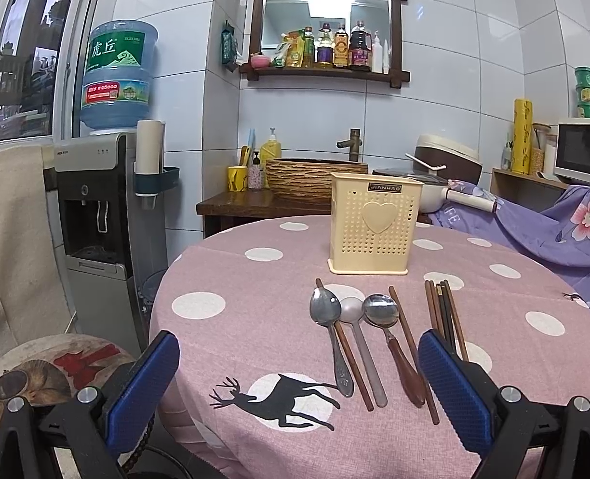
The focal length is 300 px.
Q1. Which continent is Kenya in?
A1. Africa

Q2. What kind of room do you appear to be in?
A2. A kitchen or dining area

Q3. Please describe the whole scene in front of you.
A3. Spoons and chopsticks are laid out on a round table covered by a pink cloth with white spots and a dark deer design, with a cream perforated basket behind them. A water dispenser with a large blue bottle stands to the left, and a wooden counter with a basin is at the back. Bottles line a shelf on the tiled wall, and a purple cloth is draped on the right.

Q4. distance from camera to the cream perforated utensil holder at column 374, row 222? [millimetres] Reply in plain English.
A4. Depth: 441 millimeters.

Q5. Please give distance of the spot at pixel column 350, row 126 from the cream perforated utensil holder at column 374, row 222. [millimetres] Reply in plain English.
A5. That's roughly 976 millimeters.

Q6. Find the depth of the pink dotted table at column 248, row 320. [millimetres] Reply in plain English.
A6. 334 millimeters.

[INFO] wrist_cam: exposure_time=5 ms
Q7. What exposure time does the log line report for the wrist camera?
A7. 5 ms

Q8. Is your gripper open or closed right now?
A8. Open

